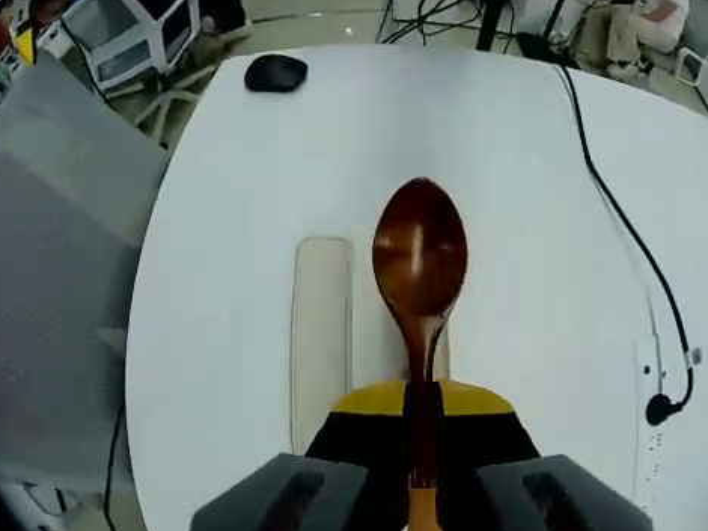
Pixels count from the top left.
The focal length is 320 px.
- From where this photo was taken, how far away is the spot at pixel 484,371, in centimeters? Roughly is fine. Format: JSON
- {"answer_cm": 26}
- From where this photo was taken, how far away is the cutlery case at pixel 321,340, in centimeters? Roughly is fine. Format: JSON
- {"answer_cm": 28}
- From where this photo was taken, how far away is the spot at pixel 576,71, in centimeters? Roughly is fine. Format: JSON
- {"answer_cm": 37}
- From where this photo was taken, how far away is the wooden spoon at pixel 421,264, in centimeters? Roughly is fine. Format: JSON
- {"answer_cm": 13}
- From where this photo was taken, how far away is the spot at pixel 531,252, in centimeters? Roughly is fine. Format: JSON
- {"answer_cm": 28}
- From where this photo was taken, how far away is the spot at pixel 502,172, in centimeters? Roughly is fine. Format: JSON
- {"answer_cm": 32}
